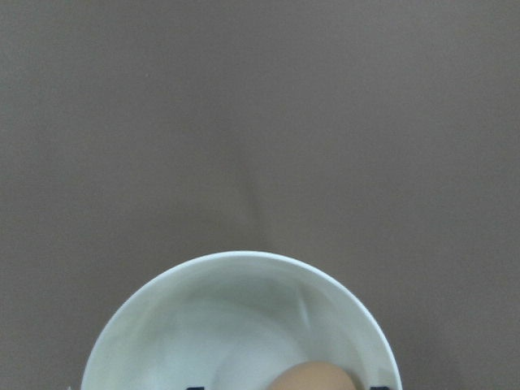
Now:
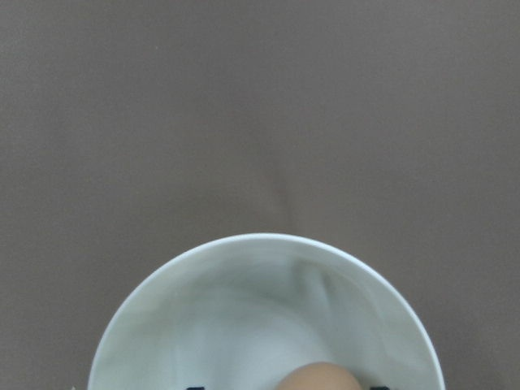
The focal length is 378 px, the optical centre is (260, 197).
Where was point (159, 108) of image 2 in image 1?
[147, 132]
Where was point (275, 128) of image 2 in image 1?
[253, 150]
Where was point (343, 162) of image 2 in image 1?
[313, 180]
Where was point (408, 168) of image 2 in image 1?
[372, 185]
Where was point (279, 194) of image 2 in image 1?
[256, 209]
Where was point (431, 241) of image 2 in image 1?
[393, 251]
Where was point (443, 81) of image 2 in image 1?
[403, 107]
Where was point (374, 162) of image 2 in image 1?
[342, 180]
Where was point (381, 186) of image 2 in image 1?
[348, 201]
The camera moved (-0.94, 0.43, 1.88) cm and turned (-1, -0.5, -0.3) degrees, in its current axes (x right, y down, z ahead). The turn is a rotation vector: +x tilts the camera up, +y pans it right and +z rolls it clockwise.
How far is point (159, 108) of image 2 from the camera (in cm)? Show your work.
In image 1: (147, 132)
Lens distortion: small
Corrected for the turn = (147, 132) rotated by (1, 0.5, 0.3) degrees = (151, 125)
Parallax in y = 125 - 108 = 17 px
Pixels from centre = 125 - 197 = -72 px
Depth = (focal length * move down - pixels from centre * move ahead) / parallax = (378 * 0.43 - (-72) * 1.88) / 17 = (162.54 - (-135.36)) / 17 = 297.9 / 17 = 17.5 cm
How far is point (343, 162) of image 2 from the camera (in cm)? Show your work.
In image 1: (313, 180)
Lens distortion: small
Corrected for the turn = (313, 180) rotated by (1, 0.5, 0.3) degrees = (317, 174)
Parallax in x = 317 - 343 = -26 px
Pixels from centre = 317 - 260 = 57 px
Depth = (focal length * move right - pixels from centre * move ahead) / parallax = (378 * (-0.94) - 57 * 1.88) / (-26) = (-355.32 - 107.16) / (-26) = -462.48 / (-26) = 17.8 cm
